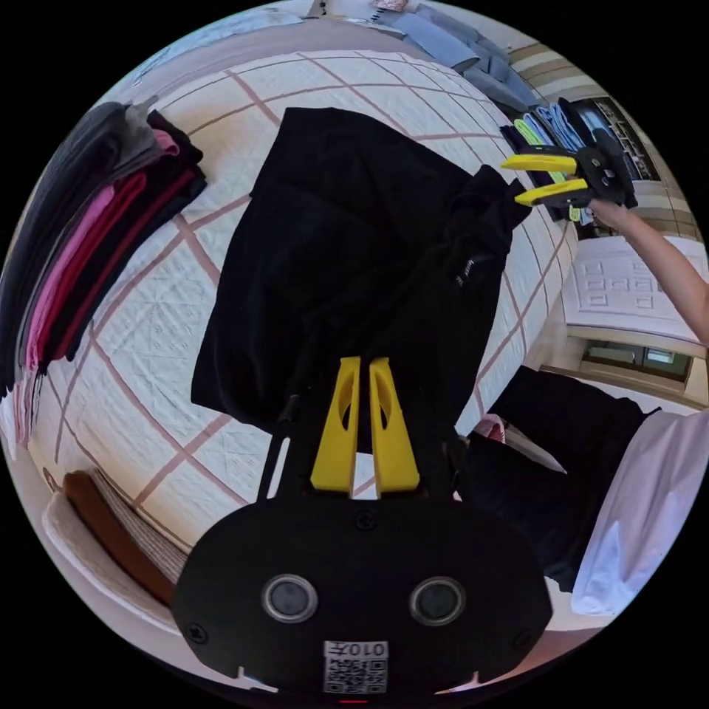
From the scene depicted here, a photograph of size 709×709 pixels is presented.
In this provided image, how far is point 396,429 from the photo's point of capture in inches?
3.11

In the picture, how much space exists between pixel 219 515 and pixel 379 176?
1.503ft

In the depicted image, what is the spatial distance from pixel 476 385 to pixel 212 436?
35.7cm

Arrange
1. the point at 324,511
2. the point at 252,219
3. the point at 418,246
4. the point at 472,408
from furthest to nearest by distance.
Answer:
the point at 472,408, the point at 418,246, the point at 252,219, the point at 324,511

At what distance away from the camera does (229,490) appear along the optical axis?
0.619ft

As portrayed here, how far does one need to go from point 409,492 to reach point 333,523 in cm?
2.8

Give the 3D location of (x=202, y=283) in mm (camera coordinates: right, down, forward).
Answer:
(-148, -75, 158)

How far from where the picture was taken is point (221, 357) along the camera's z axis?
0.167 metres

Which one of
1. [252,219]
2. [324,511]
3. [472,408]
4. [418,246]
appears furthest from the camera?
[472,408]

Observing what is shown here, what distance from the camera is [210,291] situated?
0.162m

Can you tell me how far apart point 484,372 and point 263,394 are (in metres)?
0.306

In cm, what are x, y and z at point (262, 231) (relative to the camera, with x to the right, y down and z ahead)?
(-8.9, -12.3, 16.1)

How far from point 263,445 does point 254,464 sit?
2.7cm

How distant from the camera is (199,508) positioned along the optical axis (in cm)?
17.7

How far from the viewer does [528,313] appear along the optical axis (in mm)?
319

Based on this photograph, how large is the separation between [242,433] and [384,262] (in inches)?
9.22

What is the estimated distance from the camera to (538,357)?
4.294 ft

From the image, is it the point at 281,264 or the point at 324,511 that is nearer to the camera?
the point at 324,511

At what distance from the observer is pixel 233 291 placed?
16.4cm

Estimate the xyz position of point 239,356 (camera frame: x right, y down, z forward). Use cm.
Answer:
(-10.8, -0.4, 17.4)

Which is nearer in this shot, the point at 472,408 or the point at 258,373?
the point at 258,373

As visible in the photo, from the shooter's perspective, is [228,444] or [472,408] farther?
[472,408]

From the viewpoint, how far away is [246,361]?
17.5 centimetres
